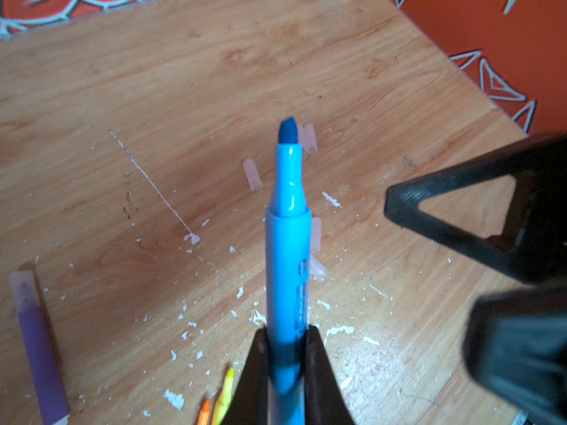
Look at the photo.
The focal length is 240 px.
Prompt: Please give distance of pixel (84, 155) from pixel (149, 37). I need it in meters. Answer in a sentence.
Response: As the crow flies, pixel (84, 155) to pixel (149, 37) is 0.200 m.

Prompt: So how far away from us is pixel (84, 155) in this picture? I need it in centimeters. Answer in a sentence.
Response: The distance from the camera to pixel (84, 155) is 28.2 cm.

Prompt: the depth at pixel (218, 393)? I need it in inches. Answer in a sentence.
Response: The distance between the lens and pixel (218, 393) is 9.1 in.

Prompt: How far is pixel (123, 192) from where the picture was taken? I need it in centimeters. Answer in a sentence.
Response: From the lens, pixel (123, 192) is about 27.6 cm away.

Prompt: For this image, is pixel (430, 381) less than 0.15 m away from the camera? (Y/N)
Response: N

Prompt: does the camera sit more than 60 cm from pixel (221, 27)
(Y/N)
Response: N

